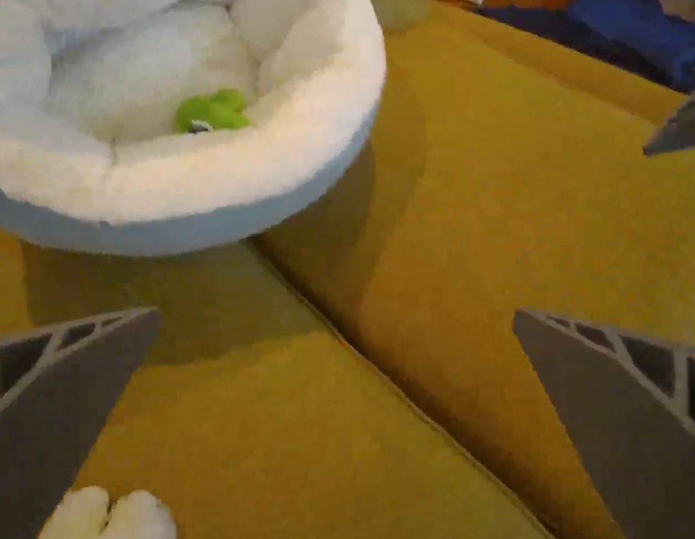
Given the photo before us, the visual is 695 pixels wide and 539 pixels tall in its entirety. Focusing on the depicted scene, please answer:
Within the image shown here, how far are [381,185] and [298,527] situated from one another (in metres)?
0.350

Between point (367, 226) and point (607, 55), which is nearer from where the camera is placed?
point (367, 226)

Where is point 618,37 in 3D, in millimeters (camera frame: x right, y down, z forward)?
(1208, -982, 2172)

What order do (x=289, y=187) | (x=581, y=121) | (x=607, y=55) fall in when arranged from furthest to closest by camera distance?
(x=607, y=55) → (x=581, y=121) → (x=289, y=187)

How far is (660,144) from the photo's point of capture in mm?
276

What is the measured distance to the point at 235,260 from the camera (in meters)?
0.545

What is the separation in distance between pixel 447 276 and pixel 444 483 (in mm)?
186

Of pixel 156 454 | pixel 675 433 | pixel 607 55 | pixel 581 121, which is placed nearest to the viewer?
pixel 675 433

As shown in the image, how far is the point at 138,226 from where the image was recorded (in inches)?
15.10

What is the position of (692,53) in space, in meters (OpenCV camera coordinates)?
(1.518, -0.896, 2.116)

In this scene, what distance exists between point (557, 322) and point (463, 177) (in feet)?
1.734

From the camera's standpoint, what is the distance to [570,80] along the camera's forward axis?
2.841 ft

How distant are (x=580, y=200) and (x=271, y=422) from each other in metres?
0.408

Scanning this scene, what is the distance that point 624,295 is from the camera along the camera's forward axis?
516 mm

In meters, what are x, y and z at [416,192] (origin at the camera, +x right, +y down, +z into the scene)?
(0.078, -0.081, 0.591)

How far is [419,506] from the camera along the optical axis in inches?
15.87

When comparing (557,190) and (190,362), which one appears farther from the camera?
(557,190)

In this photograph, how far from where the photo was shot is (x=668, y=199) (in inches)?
23.92

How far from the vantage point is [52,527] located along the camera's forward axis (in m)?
0.328

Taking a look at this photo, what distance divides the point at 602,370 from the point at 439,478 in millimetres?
366

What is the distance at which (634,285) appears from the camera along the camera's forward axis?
523 millimetres

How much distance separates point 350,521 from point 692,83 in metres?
2.256

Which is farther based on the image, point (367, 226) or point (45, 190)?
point (367, 226)
